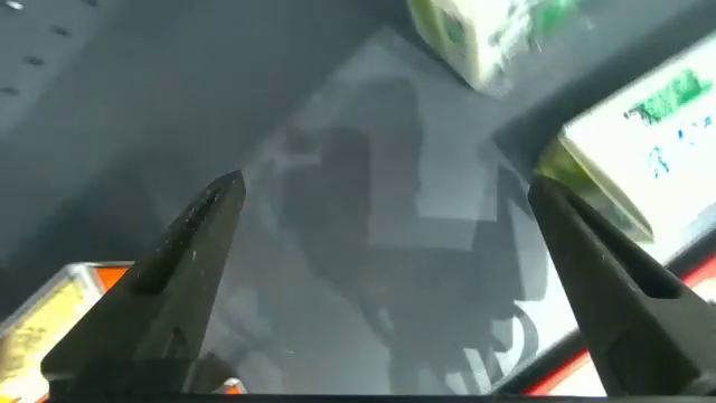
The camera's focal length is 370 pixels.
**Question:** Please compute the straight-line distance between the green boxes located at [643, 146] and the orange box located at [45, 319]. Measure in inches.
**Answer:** 9.1 inches

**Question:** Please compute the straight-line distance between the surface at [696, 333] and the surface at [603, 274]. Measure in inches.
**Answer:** 0.8 inches

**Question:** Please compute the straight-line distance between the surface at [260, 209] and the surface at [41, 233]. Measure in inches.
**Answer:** 5.8 inches

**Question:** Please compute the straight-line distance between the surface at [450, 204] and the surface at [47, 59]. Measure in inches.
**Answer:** 10.4 inches

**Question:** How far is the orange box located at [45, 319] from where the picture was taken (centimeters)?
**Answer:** 15.2 centimeters

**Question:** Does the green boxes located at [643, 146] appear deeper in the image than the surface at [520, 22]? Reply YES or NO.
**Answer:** NO

